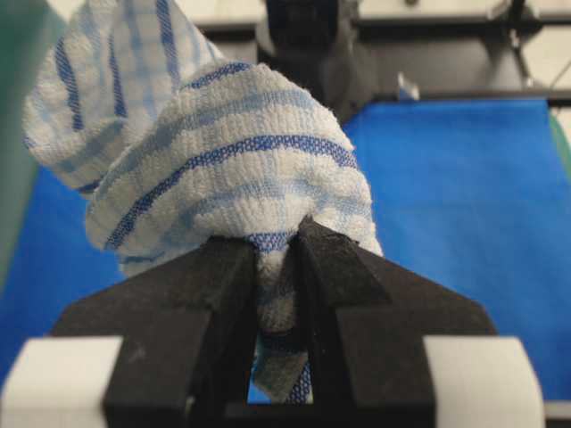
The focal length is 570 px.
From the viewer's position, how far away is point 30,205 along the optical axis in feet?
2.31

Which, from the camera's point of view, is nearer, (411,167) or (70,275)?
(70,275)

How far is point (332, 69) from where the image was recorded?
725 mm

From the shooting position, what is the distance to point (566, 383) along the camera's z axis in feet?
0.29

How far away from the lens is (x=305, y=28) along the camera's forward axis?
70.2 cm

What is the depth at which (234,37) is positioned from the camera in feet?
2.88

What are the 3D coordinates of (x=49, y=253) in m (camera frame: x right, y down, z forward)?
(-0.262, 0.050, 0.656)

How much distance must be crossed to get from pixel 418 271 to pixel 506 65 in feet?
2.56

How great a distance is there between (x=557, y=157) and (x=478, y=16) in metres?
0.28

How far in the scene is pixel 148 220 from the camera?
135 mm

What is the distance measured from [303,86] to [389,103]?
0.432 feet

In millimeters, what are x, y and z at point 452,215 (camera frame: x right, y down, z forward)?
(209, 6, 671)

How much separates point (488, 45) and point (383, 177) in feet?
1.04

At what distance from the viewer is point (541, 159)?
716 mm

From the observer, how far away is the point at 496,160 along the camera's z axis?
0.72 metres

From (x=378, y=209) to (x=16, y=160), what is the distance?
0.44m

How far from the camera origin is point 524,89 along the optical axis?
78.0 centimetres

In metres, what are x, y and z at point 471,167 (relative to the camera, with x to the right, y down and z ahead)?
(0.247, -0.054, 0.714)

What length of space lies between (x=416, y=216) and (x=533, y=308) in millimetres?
593

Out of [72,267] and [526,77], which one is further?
[526,77]

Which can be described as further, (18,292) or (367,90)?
(367,90)
